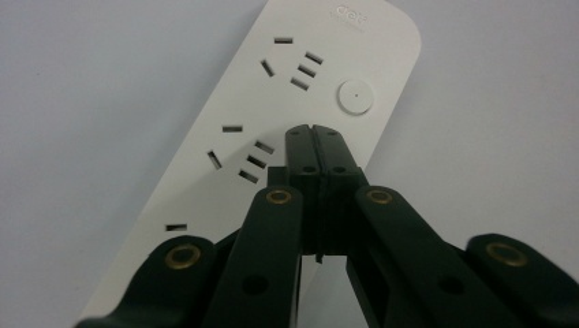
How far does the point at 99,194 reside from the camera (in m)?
0.138

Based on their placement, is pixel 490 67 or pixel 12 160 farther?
pixel 490 67

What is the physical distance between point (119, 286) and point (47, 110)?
0.097 m

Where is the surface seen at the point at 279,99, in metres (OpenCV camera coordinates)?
(-0.004, -0.026, 0.119)

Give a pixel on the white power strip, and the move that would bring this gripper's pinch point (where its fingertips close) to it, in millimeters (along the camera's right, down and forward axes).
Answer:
[301, 103], offset (-5, -27, 8)

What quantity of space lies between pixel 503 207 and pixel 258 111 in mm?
136

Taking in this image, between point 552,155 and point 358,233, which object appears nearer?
point 358,233

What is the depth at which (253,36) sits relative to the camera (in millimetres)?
122

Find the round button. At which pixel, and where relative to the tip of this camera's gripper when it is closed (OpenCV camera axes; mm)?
[355,97], offset (17, -29, 9)

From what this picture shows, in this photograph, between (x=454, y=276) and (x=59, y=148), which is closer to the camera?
(x=454, y=276)

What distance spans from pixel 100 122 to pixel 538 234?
22.8 centimetres

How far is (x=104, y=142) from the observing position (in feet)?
0.463

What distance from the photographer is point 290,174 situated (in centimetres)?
8.2

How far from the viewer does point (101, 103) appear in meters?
0.143

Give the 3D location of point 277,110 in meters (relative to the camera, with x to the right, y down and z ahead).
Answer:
(-0.005, -0.022, 0.119)

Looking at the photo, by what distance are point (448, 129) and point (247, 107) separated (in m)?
0.108

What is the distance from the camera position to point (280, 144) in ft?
0.384

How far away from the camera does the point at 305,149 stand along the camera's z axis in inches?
3.64

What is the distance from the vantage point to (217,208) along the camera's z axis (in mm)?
112
